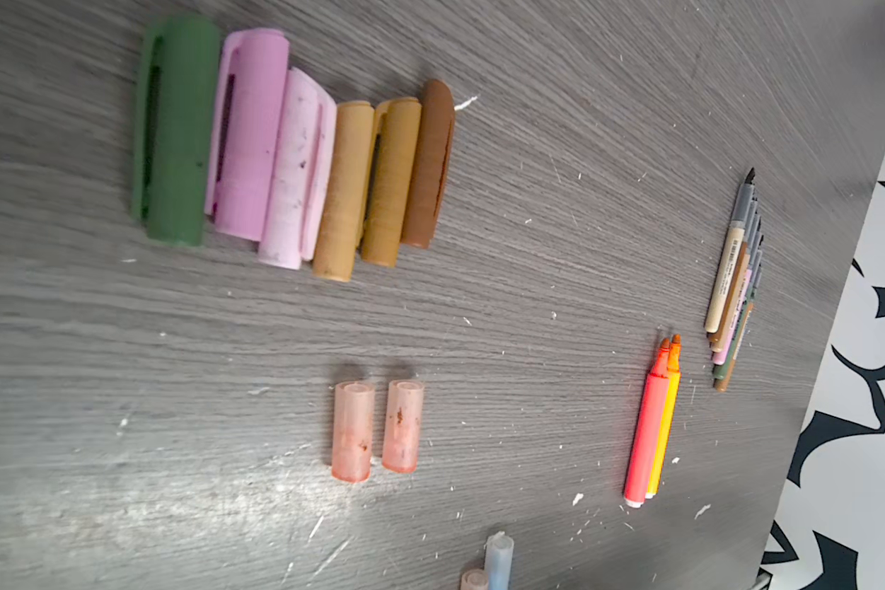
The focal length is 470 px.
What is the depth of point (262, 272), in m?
0.161
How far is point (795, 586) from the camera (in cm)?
72.7
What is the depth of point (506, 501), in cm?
27.6
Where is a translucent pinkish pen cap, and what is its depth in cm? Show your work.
Position in the image: (355, 395)
Endpoints: (350, 481), (355, 381)
Size in pixels = √((355 - 350)² + (481 - 381)²) = 100 px
True size ≈ 3.8 cm
Depth = focal length · true size / size in pixels = 470 · 3.8 / 100 = 17.9 cm
